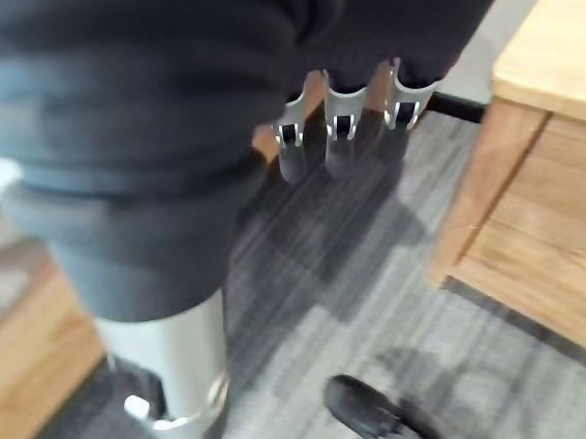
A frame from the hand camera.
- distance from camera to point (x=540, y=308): 0.56 meters
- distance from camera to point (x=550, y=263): 0.47 meters
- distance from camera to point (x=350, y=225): 0.74 meters
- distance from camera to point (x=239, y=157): 0.07 meters
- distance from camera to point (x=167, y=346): 0.08 meters
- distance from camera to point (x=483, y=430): 0.54 meters
